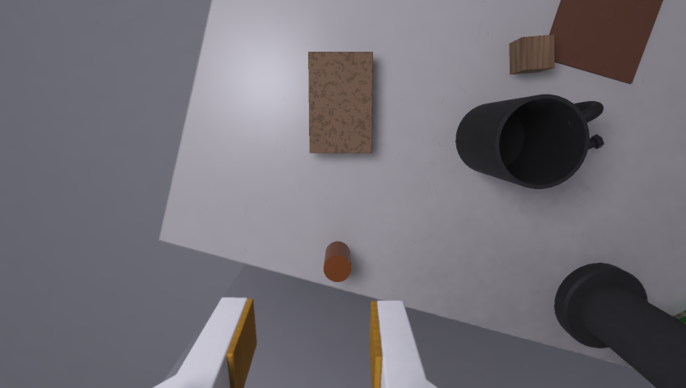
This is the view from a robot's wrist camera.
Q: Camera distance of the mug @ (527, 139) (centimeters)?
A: approx. 40.5 centimeters
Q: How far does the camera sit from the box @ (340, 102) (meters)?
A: approx. 0.381 meters
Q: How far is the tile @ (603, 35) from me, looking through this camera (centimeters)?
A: approx. 39.8 centimeters
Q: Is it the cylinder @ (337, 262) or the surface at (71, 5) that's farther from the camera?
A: the surface at (71, 5)
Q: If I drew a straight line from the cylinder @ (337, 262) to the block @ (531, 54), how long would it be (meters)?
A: approx. 0.264 meters
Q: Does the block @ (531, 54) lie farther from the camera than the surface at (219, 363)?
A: yes
